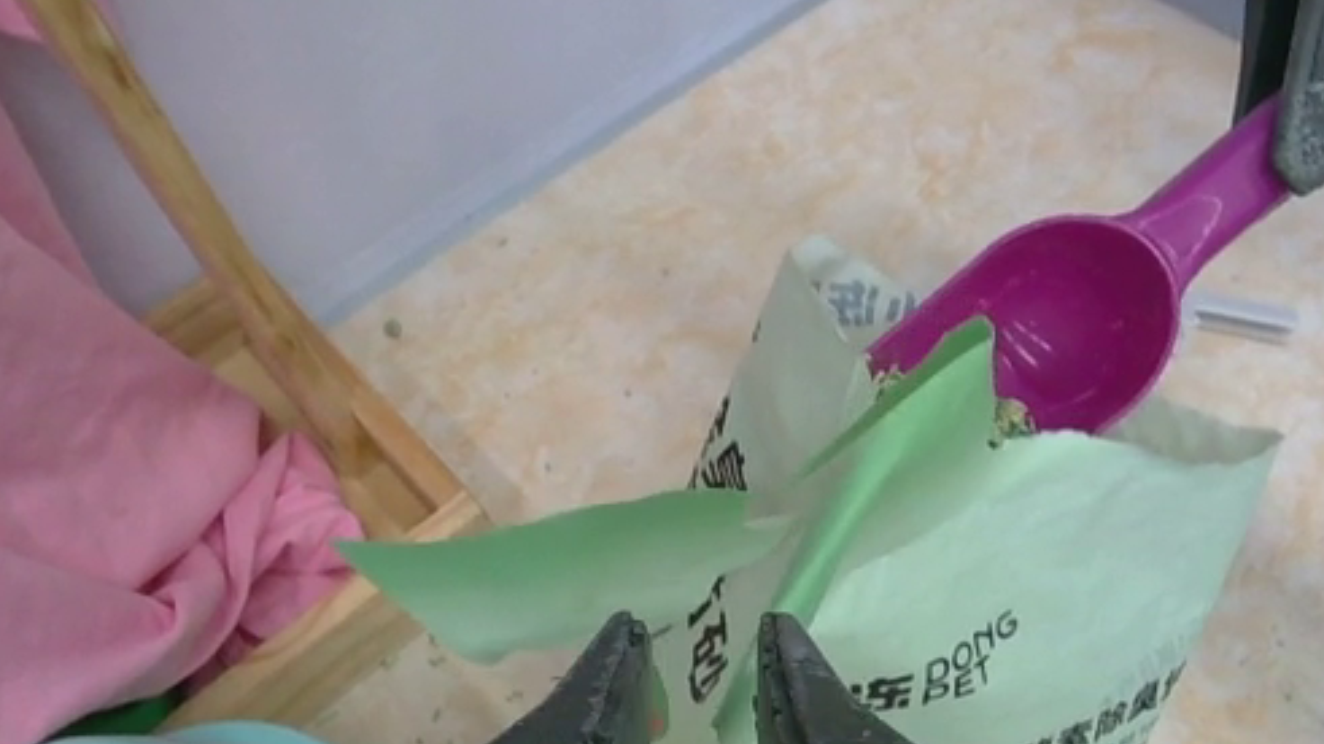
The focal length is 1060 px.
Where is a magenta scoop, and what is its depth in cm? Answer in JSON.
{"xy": [1077, 295], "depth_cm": 28.6}
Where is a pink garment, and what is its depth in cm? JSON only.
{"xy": [66, 529], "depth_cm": 42.8}
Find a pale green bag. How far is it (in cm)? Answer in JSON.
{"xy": [1012, 591], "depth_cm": 25.0}
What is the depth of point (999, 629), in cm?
25.0
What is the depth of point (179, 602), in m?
0.42
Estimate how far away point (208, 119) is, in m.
0.53
